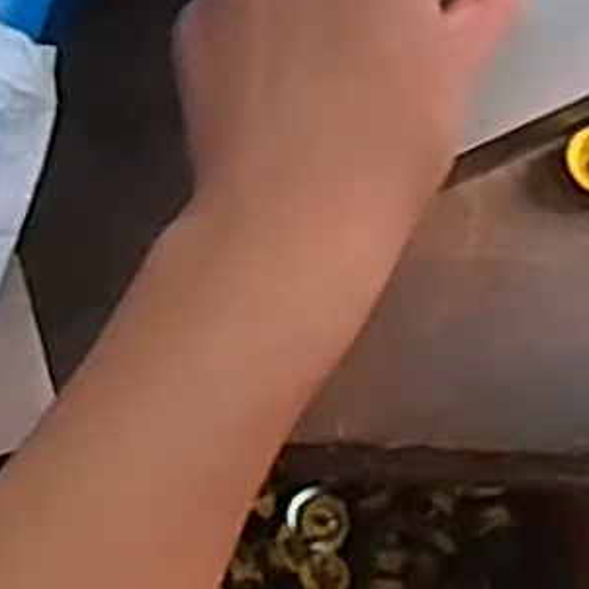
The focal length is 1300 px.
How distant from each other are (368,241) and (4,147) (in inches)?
3.58

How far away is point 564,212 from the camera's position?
468 millimetres

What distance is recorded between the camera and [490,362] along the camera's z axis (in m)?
0.453

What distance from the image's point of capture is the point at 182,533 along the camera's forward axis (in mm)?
282

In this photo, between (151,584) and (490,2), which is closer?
(151,584)

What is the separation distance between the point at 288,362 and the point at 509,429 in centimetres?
16.8

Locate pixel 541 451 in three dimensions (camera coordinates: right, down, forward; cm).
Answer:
(8.0, 5.1, 45.0)

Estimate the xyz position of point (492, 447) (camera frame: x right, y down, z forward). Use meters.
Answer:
(0.064, 0.049, 0.448)

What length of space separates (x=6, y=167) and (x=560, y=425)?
8.79 inches

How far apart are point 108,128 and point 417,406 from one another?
140mm

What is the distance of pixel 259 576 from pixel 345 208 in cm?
41.0

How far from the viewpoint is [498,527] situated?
0.719 metres

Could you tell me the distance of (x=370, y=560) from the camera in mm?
721

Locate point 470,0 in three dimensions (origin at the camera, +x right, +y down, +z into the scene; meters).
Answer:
(0.050, -0.082, 0.367)

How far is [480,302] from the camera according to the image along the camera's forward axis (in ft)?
1.497

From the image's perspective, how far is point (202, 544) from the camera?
0.285 m

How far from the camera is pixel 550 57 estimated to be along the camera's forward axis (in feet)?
1.388

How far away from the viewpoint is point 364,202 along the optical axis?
1.036 feet

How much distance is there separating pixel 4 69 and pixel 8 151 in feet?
0.066
